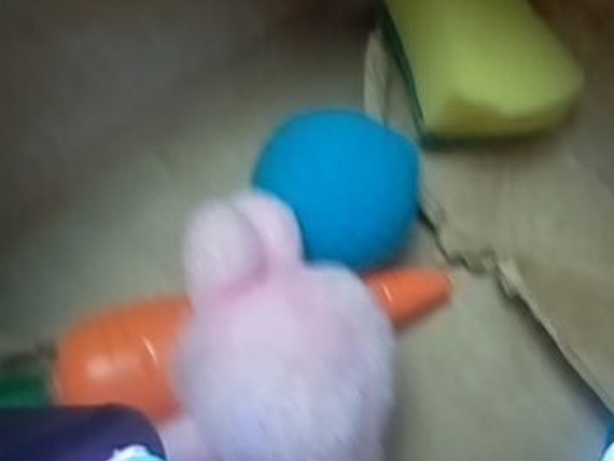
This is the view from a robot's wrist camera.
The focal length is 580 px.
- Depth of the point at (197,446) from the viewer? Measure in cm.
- 9.9 cm
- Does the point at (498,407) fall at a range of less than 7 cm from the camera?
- no
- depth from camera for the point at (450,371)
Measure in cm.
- 14.8 cm
